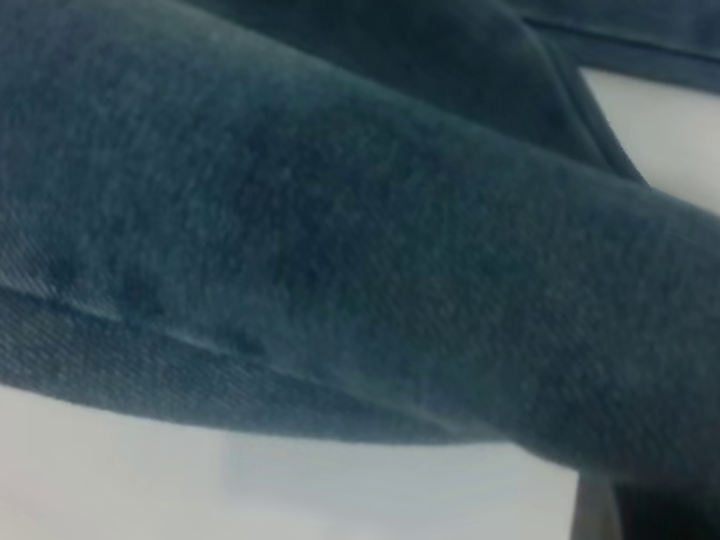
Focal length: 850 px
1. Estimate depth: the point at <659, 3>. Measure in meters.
0.247
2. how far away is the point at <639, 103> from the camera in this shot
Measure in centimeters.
24.7
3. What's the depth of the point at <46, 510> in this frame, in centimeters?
24.8
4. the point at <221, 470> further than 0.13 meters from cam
Yes.
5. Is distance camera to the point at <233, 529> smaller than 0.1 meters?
No.
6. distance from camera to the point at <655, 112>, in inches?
9.8
